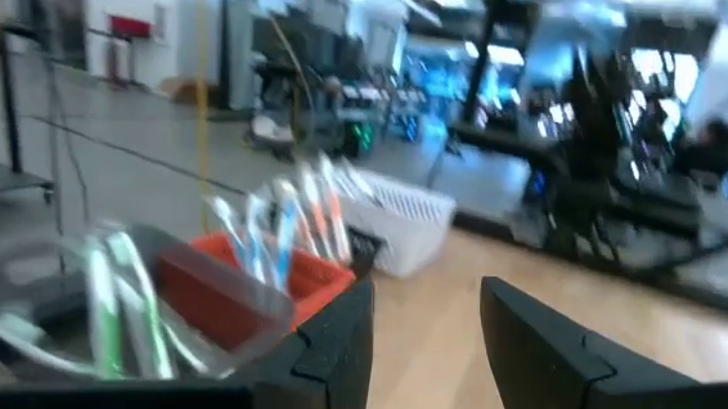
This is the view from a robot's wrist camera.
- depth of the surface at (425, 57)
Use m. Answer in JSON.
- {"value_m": 5.33}
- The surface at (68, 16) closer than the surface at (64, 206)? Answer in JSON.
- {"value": false}
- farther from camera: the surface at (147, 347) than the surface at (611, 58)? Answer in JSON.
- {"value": false}
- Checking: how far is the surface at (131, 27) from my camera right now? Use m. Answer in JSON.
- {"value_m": 6.07}
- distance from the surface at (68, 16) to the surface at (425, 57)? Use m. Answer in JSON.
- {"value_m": 4.93}
